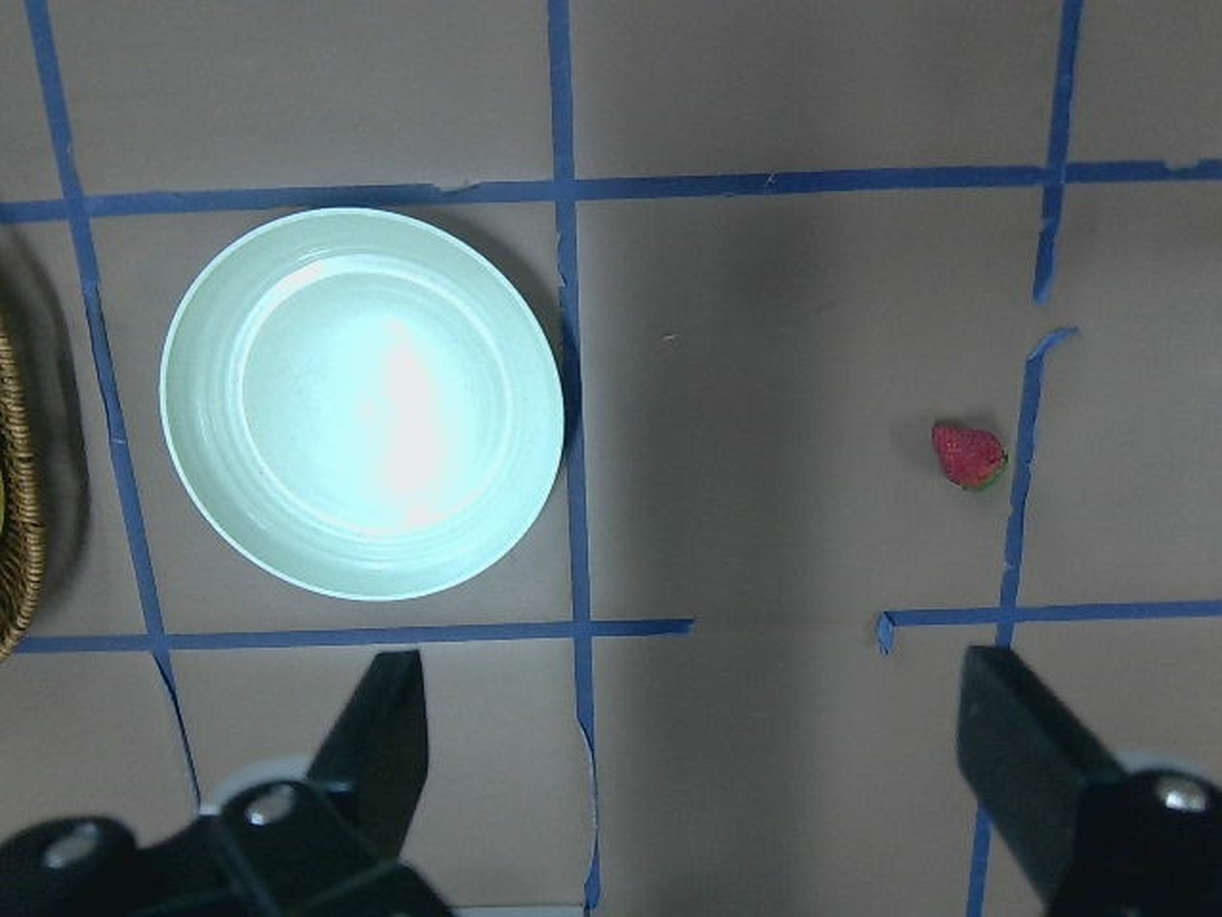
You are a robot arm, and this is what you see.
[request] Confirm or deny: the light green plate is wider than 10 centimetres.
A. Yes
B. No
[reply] A
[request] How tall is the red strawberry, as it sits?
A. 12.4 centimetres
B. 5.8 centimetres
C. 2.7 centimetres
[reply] C
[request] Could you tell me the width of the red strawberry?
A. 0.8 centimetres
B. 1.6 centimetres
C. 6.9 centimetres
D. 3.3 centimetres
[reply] D
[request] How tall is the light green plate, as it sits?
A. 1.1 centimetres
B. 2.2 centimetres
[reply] B
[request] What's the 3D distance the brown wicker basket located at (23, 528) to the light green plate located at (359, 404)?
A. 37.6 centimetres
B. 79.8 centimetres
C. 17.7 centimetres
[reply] C
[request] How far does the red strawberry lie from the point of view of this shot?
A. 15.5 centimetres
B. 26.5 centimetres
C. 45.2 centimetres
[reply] C
